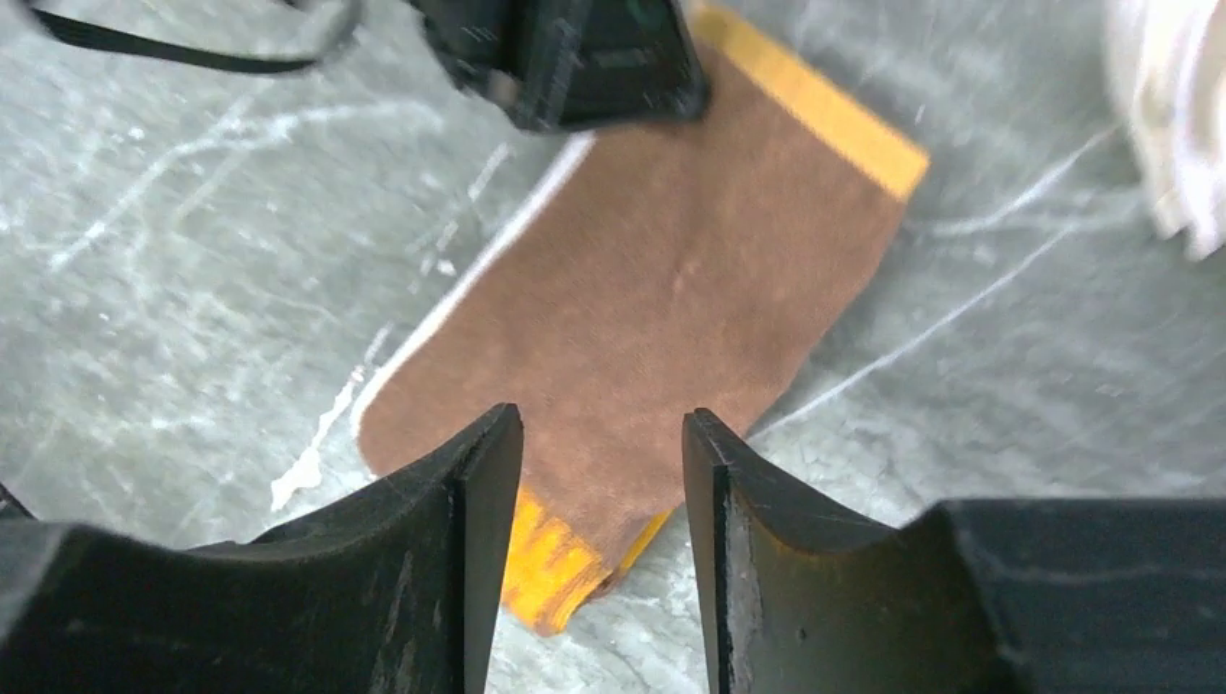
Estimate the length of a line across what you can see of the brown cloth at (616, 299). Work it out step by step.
Real size ≈ 12.1 cm
Edge pixels: (526, 225), (759, 416)
Size in pixels = √((759 − 526)² + (416 − 225)²) = 301 px
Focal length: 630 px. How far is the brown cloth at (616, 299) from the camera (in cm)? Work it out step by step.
Depth = focal length × real size / size in pixels = 630 × 12.1 / 301 = 25.3 cm
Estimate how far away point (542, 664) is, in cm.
27.9
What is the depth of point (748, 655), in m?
0.075
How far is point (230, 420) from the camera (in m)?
0.321
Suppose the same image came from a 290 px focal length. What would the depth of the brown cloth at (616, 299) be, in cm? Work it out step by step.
Depth = focal length × real size / size in pixels = 290 × 12.1 / 301 = 11.7 cm
